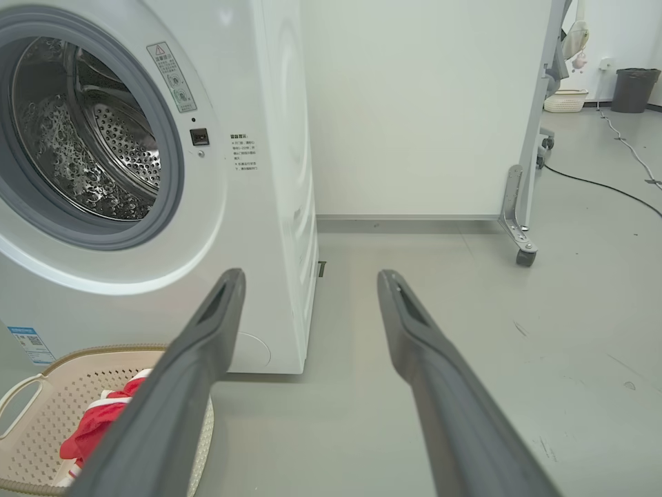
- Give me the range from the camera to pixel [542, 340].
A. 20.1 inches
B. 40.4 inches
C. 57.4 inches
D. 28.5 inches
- D
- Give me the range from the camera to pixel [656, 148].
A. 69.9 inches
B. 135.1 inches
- A
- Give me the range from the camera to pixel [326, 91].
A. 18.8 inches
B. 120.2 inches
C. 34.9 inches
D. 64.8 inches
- C
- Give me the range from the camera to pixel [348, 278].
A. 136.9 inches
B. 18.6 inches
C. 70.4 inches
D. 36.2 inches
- D
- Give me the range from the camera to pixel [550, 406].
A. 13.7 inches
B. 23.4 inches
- B
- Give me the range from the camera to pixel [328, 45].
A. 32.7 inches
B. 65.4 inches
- A
